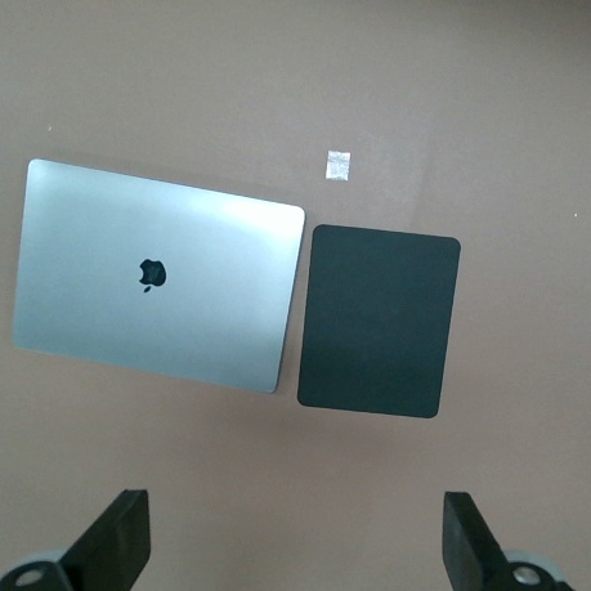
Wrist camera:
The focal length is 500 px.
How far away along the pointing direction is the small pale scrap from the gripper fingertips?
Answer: 39 cm
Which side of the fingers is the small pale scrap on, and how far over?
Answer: 2 cm to the right
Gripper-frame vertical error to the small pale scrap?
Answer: 19 cm up
